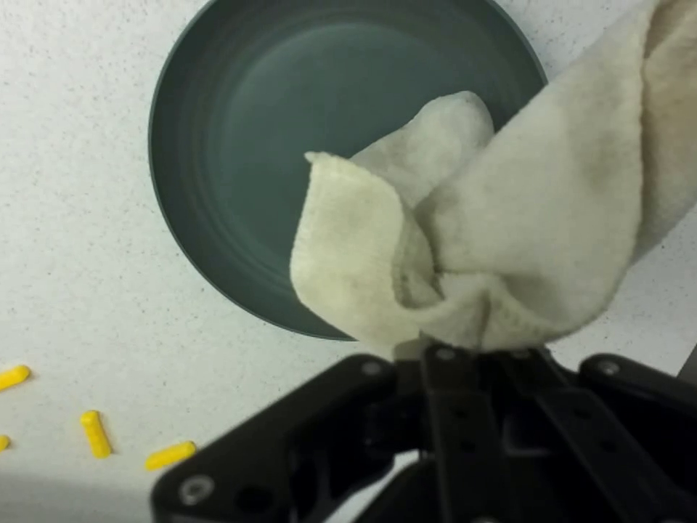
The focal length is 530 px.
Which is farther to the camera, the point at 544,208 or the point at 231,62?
the point at 231,62

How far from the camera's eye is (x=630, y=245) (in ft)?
0.402

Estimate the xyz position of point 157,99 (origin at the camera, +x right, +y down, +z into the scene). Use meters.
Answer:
(-0.113, -0.096, 0.317)

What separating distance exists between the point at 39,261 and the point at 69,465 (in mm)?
234

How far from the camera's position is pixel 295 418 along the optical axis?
0.337 feet

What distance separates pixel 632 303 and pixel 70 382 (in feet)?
1.569

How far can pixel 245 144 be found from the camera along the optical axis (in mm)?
362

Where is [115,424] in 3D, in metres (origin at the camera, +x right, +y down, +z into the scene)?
(-0.219, 0.154, 0.502)

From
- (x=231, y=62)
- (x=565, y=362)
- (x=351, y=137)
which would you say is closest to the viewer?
(x=231, y=62)

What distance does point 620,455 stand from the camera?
0.282 ft

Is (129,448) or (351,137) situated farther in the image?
(129,448)

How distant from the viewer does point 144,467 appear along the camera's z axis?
0.528 m

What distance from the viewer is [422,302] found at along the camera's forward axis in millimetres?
153

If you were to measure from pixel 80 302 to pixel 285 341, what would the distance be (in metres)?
0.170

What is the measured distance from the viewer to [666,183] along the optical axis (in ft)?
0.402

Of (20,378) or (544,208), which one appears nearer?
(544,208)

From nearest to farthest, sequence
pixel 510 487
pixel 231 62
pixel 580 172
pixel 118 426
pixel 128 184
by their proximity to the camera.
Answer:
pixel 510 487, pixel 580 172, pixel 231 62, pixel 128 184, pixel 118 426

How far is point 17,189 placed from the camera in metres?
0.390

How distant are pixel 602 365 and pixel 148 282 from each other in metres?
0.372

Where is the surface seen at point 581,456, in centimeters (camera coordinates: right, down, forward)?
(3.8, 3.2, 8.6)

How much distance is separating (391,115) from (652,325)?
26.5 centimetres

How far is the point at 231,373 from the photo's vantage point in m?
0.467

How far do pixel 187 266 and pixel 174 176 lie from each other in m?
0.087
